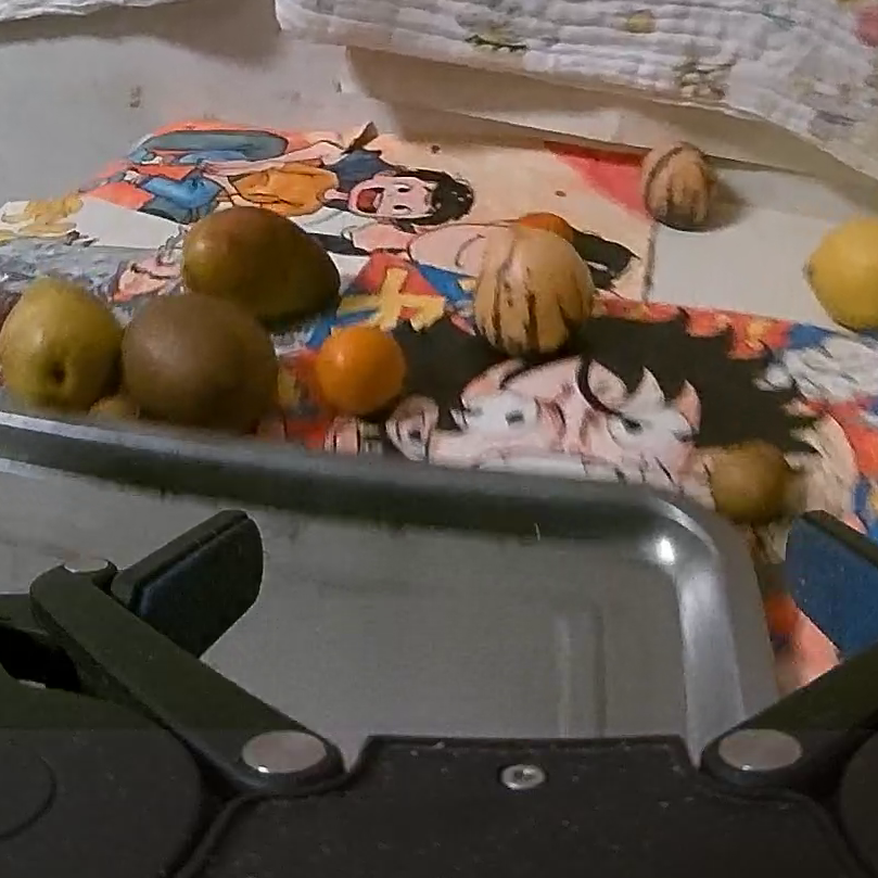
(1) If you widened the canvas to add room next to the striped tan fruit at (535, 287) on the side away from the yellow fruit at (867, 272), which edge would you extend, left or right?
Solution: Left.
(2) Which arrow key, right or left, moves a cursor on this image from the yellow fruit at (867, 272) toward the striped tan fruit at (535, 287)?
Solution: Left.
